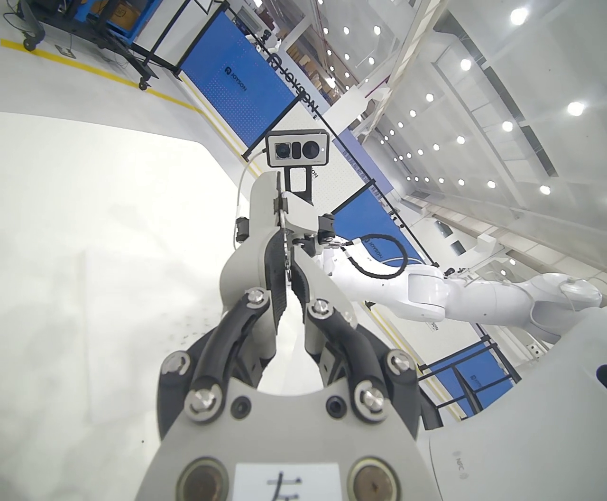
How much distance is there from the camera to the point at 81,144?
13.55 inches

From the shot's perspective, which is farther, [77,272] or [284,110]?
[284,110]

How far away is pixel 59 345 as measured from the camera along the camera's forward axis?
202 mm

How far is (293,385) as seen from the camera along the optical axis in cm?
47.1

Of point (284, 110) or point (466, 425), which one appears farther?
point (284, 110)

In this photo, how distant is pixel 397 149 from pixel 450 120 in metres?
1.720

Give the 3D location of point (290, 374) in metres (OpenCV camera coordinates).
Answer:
(-0.009, 0.261, 0.477)

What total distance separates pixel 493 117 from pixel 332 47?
442.1 centimetres

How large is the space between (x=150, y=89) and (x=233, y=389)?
9.933 ft

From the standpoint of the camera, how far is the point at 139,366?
0.815 ft

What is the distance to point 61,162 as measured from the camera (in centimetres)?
30.0

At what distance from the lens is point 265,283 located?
96 mm

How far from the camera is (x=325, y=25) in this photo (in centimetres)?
532.8

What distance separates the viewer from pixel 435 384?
11.713 ft

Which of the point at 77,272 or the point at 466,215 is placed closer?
the point at 77,272

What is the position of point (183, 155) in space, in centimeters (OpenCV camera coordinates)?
(-29.0, -24.8, 58.0)

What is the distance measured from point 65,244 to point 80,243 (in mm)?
17
